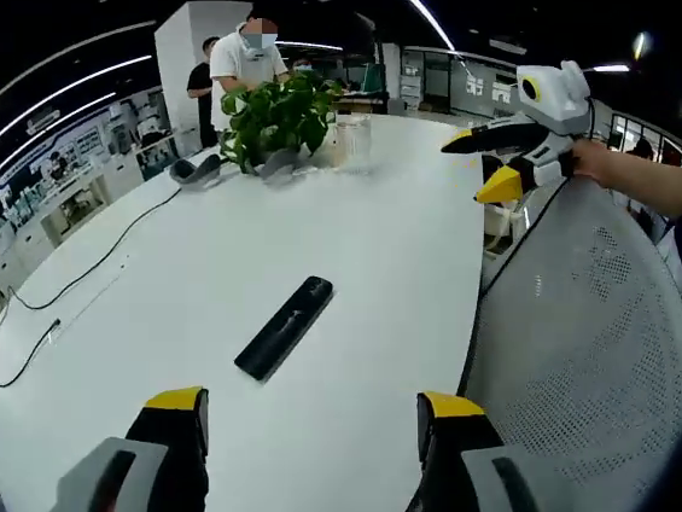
- Suppose you list the objects from nearest to farthest relative to the camera. Is the potted plant listed later than the remote control?
- yes
- Would it be correct to say the potted plant sits farther from the lens than the remote control?
- yes
- With y pointing up, when moving the mouse from the remote control to the potted plant, is the vertical offset negative or positive?
- positive
